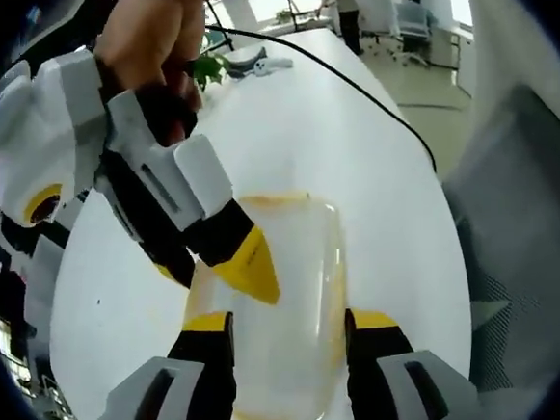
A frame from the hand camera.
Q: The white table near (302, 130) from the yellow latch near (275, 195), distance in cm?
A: Around 14.1 centimeters.
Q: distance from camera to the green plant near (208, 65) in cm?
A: Roughly 44.4 centimeters.
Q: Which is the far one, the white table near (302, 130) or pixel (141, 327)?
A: The white table near (302, 130) is further away.
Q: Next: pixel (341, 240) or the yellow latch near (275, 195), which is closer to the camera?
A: The nearer one is pixel (341, 240).
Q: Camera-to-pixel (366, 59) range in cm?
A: Approximately 232.0 centimeters.
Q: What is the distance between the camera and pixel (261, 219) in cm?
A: I'd estimate 25.2 centimeters.
